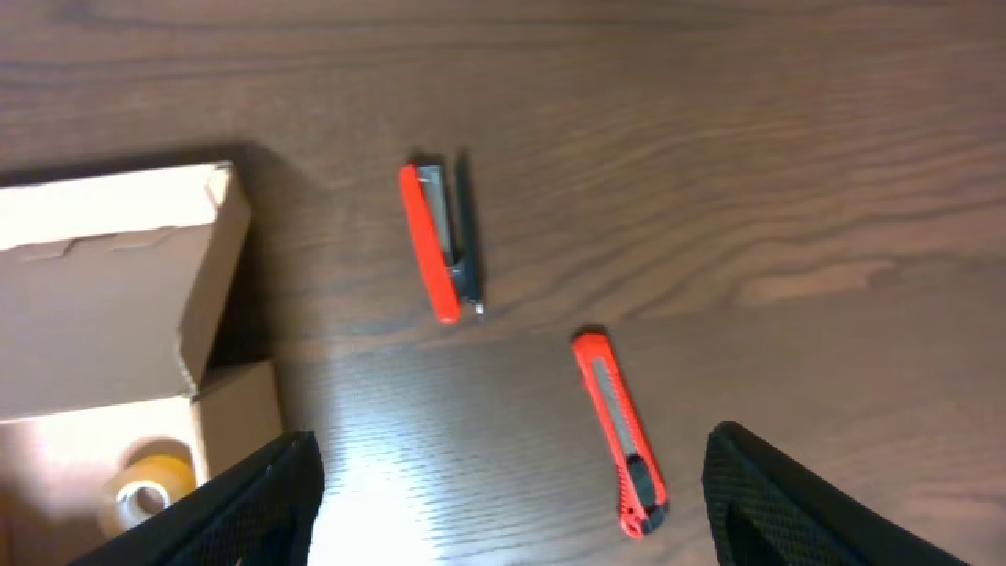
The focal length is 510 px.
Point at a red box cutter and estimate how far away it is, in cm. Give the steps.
Location: (640, 481)
Opposite edges: (596, 333), (650, 532)
Apparent size = √((650 - 596)² + (532 - 333)²) = 206 px
Real size ≈ 14.5 cm
Depth = focal length · real size / apparent size = 510 · 14.5 / 206 = 35.9 cm
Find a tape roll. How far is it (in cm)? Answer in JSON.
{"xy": [154, 481], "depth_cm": 32.2}
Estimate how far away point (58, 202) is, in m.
0.313
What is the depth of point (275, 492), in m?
0.077
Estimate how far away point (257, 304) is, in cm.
33.9
